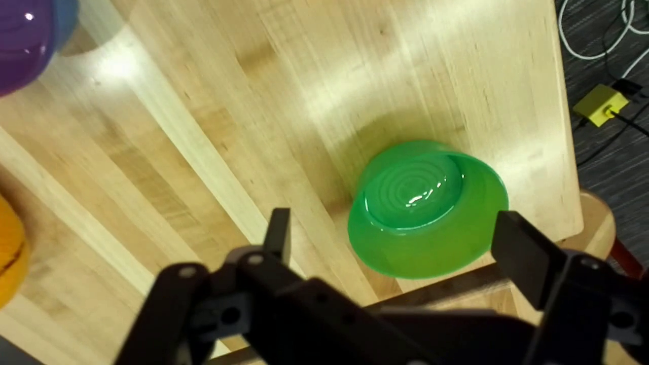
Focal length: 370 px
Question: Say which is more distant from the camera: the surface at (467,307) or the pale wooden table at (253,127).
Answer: The surface at (467,307) is more distant.

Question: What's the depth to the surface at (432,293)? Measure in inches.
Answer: That's 15.2 inches.

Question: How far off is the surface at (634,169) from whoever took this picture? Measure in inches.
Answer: Looks like 57.4 inches.

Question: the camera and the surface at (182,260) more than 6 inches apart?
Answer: yes

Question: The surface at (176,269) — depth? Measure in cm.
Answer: About 10.4 centimetres from the camera.

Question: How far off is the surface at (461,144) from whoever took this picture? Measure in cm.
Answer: It's 29.9 centimetres away.

